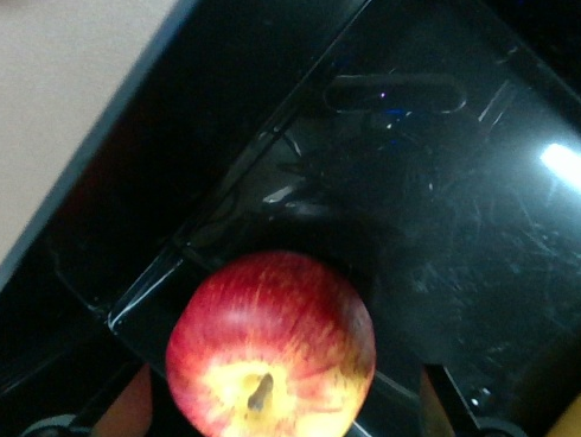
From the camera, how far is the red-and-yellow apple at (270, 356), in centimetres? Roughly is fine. 14 centimetres.
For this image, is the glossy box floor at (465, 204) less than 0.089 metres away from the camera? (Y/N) N.
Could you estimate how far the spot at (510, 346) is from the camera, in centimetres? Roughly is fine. 19 centimetres.
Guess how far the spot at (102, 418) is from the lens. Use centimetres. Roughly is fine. 12 centimetres.
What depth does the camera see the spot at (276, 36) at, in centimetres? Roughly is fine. 13 centimetres.
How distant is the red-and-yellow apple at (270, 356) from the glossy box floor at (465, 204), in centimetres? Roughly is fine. 10 centimetres.
